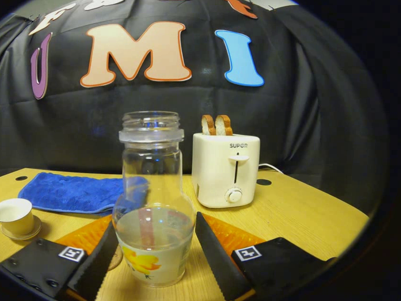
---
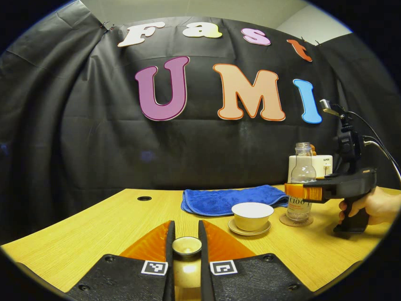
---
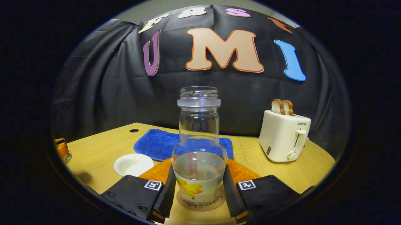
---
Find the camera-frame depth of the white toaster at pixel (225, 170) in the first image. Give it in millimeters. 293
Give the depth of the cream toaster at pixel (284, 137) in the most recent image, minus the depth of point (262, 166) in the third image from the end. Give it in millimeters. -403
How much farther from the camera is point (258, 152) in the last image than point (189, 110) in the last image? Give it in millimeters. 234
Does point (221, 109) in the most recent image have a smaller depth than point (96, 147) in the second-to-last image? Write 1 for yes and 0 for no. 1
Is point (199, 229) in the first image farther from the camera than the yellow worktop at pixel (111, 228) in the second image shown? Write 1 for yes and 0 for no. 0
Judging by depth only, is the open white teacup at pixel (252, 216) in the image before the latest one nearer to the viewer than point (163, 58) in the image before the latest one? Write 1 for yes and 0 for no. 1
